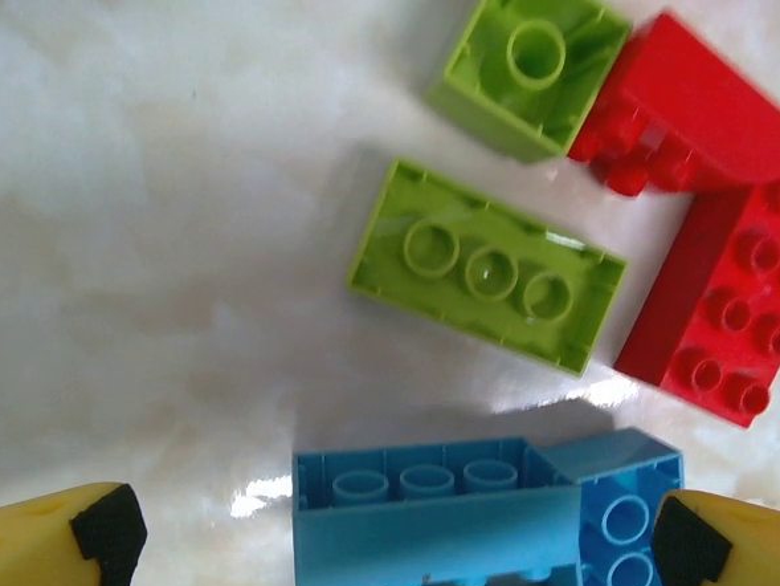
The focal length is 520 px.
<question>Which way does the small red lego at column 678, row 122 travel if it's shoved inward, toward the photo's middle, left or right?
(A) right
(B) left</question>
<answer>B</answer>
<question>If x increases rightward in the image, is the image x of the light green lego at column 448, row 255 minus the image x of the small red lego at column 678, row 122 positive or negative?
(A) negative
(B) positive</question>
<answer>A</answer>
